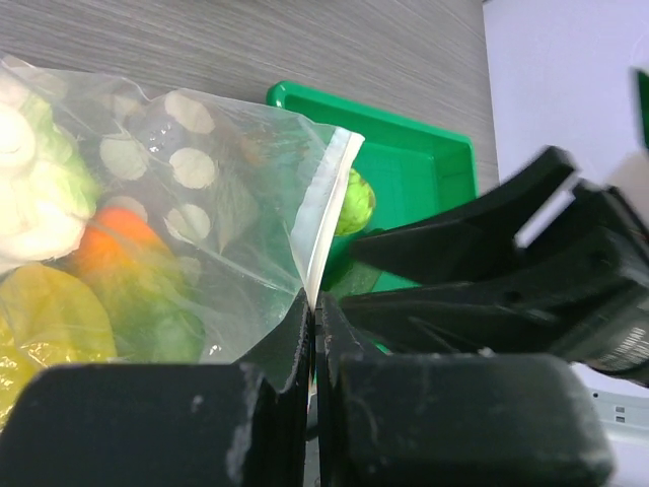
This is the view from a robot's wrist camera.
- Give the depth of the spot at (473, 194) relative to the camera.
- 57.4 cm
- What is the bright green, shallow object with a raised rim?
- It is a plastic tray or bin.
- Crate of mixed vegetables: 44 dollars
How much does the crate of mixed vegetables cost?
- The crate of mixed vegetables costs 44 dollars.
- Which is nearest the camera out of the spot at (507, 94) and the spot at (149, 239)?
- the spot at (149, 239)
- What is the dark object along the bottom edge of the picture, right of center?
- It is part of the black gripper.
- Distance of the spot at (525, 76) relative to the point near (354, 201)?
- 66.3 cm
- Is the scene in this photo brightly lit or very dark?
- The scene is brightly lit.
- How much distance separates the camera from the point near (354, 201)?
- 35.2 cm
